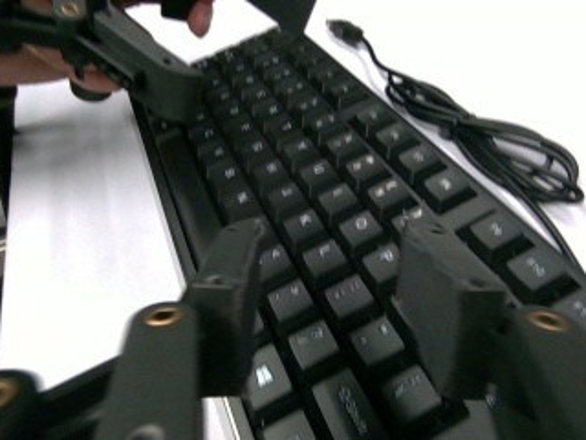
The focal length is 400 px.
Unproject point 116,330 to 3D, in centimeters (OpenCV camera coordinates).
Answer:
(-7.8, 4.9, 17.4)

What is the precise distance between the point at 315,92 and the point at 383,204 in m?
0.094

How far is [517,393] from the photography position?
0.063 meters

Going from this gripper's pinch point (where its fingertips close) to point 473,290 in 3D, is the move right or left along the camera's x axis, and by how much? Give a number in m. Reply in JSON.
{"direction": "right", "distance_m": 0.024}

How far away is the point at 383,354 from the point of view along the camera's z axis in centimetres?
12.9

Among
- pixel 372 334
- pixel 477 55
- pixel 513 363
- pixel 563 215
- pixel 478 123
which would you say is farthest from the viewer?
pixel 477 55

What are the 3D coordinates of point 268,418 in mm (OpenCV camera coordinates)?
(-8, 63, 127)

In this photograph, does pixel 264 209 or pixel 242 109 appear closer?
pixel 264 209

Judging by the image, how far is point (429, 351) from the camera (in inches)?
3.28

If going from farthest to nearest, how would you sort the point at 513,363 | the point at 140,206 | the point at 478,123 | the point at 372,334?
1. the point at 140,206
2. the point at 478,123
3. the point at 372,334
4. the point at 513,363

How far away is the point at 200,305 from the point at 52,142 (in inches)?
10.59

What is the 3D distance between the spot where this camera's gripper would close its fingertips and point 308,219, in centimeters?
5.8

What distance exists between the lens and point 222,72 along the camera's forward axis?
266 millimetres

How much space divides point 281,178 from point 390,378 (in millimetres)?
101

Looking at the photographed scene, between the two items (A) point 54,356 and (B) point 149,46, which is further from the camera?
(A) point 54,356

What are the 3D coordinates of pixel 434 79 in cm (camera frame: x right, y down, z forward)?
(8.8, -8.7, 24.7)

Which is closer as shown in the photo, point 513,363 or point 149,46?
point 513,363

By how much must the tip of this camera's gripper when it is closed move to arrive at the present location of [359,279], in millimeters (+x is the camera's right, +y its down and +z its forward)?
(16, 15, 35)

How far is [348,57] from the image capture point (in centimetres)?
28.1

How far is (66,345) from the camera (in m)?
0.174

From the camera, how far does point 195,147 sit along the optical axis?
220mm

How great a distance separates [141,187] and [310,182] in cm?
10.8

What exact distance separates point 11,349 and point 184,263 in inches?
3.47

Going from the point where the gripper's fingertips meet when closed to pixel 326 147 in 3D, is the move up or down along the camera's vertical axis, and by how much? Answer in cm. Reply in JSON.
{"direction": "up", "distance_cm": 4.2}

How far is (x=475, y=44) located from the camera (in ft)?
0.862

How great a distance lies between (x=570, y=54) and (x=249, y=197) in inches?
8.45

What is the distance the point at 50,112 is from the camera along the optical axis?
30.8cm
